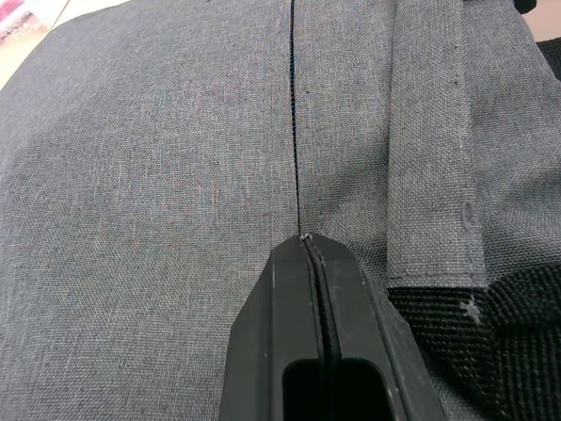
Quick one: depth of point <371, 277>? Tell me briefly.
Roughly 3.4 inches from the viewpoint.
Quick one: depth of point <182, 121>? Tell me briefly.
Roughly 4.4 inches from the viewpoint.
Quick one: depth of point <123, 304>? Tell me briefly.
Roughly 3.7 inches from the viewpoint.
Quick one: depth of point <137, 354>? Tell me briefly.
Roughly 3.4 inches from the viewpoint.
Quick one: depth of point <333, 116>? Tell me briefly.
Roughly 4.3 inches from the viewpoint.
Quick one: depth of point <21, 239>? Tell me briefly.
Roughly 4.6 inches from the viewpoint.
